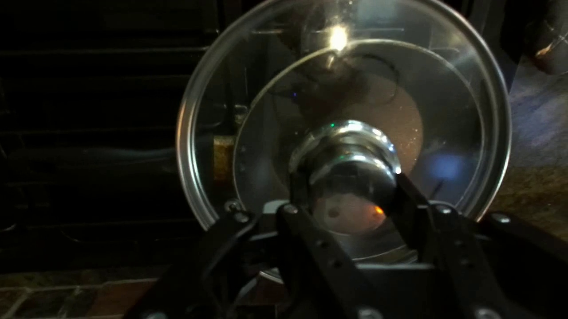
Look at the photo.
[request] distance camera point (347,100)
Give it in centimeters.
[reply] 18.9 centimeters
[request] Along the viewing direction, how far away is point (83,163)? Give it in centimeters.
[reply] 25.0 centimeters
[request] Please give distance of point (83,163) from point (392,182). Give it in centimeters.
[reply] 22.7 centimeters
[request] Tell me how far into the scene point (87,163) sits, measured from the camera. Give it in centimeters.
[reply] 25.0 centimeters
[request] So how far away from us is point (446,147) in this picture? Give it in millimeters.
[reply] 205 millimeters
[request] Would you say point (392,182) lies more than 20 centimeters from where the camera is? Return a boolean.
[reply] False
